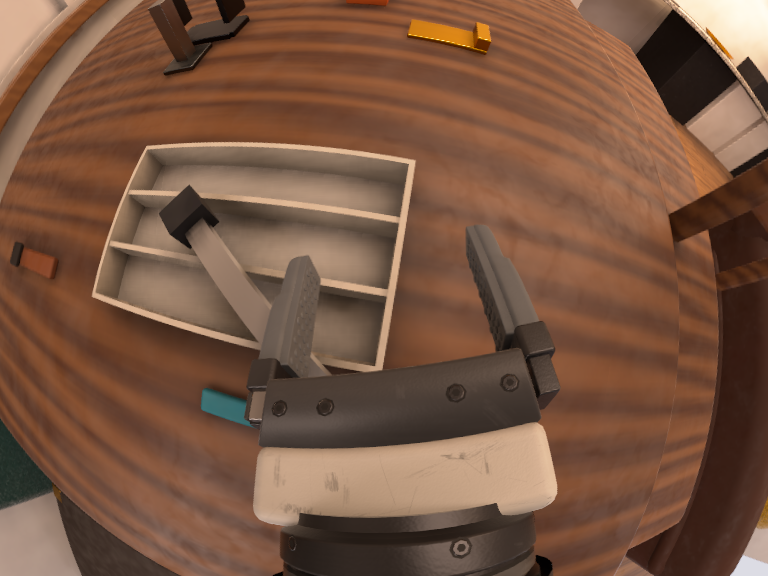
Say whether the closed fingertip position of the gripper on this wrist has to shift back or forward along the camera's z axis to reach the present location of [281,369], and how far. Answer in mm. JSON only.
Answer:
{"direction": "back", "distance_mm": 39}

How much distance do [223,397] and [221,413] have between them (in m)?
0.012

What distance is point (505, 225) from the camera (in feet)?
0.720

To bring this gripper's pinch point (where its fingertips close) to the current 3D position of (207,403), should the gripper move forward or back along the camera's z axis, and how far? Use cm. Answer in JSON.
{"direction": "forward", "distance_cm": 4.4}

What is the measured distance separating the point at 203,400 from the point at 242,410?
0.107ft

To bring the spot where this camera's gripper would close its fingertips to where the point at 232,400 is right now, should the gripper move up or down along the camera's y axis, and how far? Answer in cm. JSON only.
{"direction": "down", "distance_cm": 9.4}

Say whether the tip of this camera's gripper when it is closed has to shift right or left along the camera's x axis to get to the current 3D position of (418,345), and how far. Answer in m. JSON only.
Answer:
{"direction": "right", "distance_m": 0.022}

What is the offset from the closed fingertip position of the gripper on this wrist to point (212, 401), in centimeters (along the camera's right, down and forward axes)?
(-12.4, 9.6, 4.4)

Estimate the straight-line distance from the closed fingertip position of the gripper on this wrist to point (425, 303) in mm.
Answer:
83

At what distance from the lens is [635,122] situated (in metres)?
0.273

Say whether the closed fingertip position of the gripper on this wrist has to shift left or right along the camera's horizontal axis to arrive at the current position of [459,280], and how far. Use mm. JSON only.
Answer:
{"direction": "right", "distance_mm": 53}

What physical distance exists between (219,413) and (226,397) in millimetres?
14

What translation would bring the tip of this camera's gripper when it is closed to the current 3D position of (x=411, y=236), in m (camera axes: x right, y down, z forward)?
(0.018, -0.023, 0.083)

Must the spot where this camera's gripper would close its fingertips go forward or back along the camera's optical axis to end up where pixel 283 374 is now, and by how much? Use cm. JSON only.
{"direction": "back", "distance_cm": 3.8}

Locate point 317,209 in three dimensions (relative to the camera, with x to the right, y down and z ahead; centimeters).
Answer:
(-4.2, -5.0, 17.8)

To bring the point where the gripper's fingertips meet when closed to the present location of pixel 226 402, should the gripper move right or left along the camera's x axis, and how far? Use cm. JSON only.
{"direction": "left", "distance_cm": 11.2}

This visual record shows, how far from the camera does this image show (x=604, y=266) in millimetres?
219

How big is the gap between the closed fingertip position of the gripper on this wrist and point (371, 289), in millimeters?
45

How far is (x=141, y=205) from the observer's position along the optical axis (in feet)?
0.640

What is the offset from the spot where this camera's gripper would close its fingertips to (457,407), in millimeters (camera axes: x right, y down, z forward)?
(14, 42, -69)
